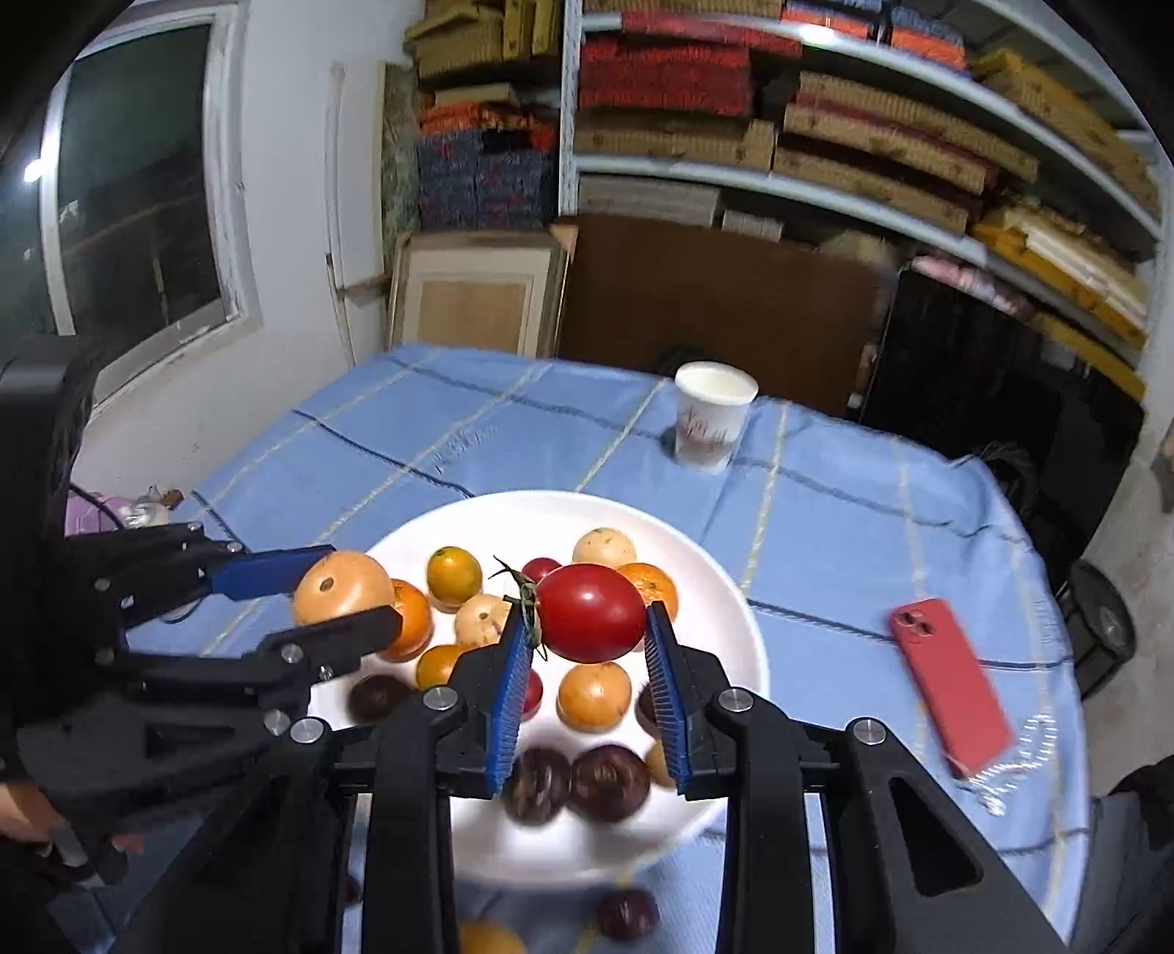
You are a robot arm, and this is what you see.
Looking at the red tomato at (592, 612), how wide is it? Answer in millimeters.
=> 27 mm
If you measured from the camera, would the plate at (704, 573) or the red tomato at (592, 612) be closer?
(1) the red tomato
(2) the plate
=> 1
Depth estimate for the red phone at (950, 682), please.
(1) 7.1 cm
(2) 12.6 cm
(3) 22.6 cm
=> 3
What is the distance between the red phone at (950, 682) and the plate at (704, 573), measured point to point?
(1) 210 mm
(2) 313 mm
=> 1
